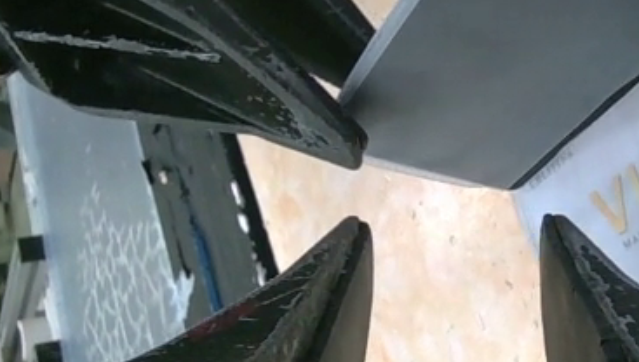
**Question:** I need the actual distance from the point at [613, 282] to the point at [413, 260], not the on-screen one. Answer in a sentence.
**Answer:** Going straight from the point at [613, 282] to the point at [413, 260] covers 6.5 inches.

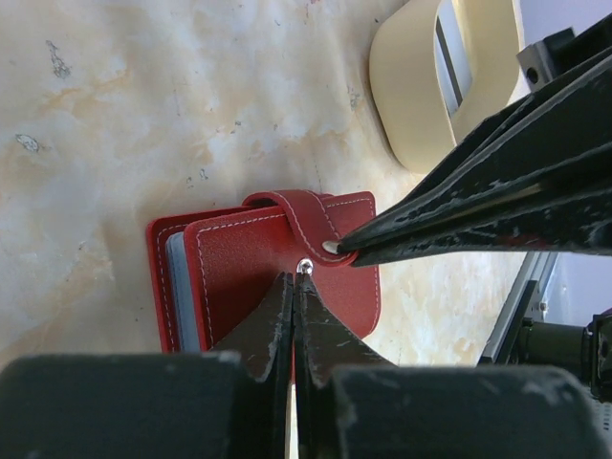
**Question:** I need the actual distance from the point at [406, 85] to the point at [175, 85], not the on-screen one. Answer in a sentence.
**Answer:** Going straight from the point at [406, 85] to the point at [175, 85] covers 5.2 inches.

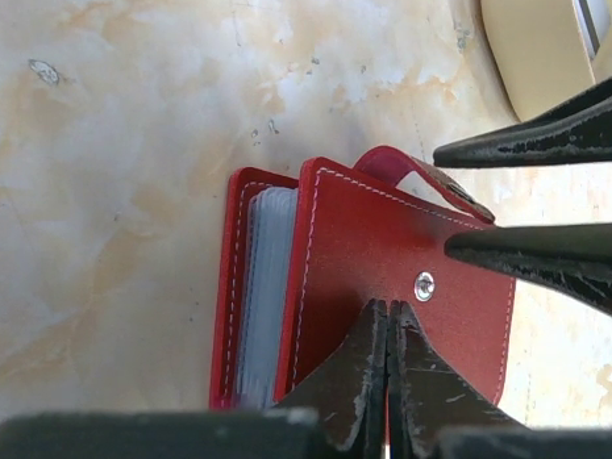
**Question:** I need the actual distance from the point at [142, 303] to the point at [130, 339], not the on-screen one. Answer in a sentence.
**Answer:** Going straight from the point at [142, 303] to the point at [130, 339] covers 0.3 inches.

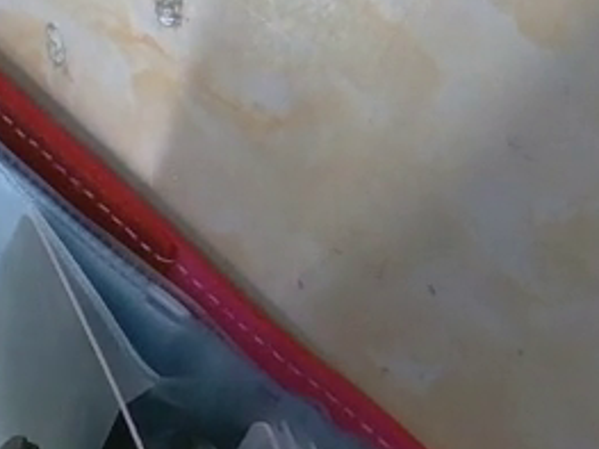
**Question:** I need the actual distance from the point at [586, 377] to the point at [595, 279], not the on-screen one. Answer in a sentence.
**Answer:** Going straight from the point at [586, 377] to the point at [595, 279] covers 0.5 inches.

